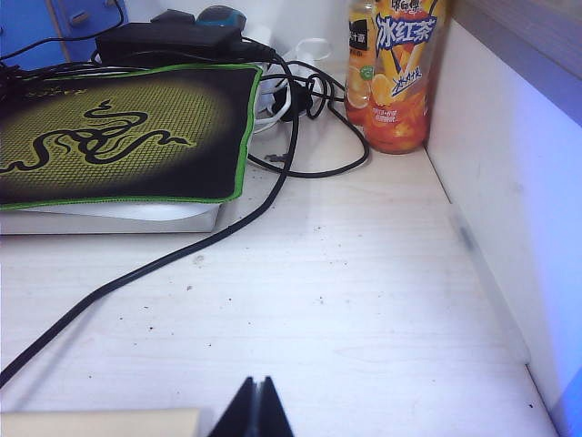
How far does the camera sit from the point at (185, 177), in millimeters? Roughly 293mm.
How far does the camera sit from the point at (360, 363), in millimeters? Roughly 247mm.
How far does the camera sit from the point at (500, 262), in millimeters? Roughly 280mm.
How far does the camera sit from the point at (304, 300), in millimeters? Roughly 285mm.
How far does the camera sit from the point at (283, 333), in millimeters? Roughly 265mm.
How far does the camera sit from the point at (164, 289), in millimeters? Roughly 299mm.
